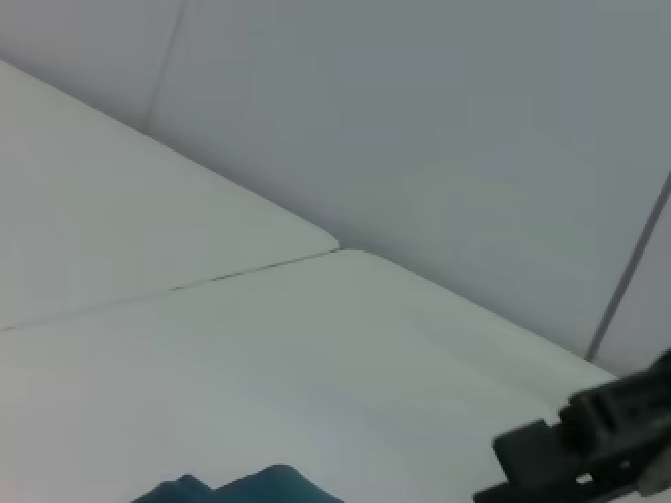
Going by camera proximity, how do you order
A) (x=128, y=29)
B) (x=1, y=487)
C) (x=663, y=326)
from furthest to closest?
(x=128, y=29) → (x=663, y=326) → (x=1, y=487)

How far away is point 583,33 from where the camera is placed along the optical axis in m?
0.807

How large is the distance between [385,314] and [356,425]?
177 millimetres

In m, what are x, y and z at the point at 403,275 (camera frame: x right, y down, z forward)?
(0.047, 0.017, 0.863)

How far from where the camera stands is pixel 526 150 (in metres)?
0.835

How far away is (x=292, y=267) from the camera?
2.581 feet

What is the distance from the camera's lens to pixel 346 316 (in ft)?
2.419

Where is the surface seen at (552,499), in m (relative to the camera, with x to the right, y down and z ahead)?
(0.086, 0.098, 0.491)

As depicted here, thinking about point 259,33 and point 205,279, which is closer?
point 205,279

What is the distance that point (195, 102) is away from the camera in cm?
94.8

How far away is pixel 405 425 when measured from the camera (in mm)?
619

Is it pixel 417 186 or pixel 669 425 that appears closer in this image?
pixel 669 425

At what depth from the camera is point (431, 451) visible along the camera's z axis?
1.973 feet

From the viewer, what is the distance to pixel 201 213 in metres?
0.827

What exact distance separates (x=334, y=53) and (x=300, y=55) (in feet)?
0.093

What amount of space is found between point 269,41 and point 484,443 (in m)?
0.396

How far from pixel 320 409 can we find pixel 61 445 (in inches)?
6.11

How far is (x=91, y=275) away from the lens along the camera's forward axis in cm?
65.4

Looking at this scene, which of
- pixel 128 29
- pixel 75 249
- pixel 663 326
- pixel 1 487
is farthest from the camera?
pixel 128 29

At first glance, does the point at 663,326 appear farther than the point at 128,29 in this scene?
No

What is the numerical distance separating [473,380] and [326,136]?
25.9 centimetres

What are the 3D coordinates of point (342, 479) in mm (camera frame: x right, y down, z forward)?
(3, 100, 541)

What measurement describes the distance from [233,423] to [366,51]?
399 mm
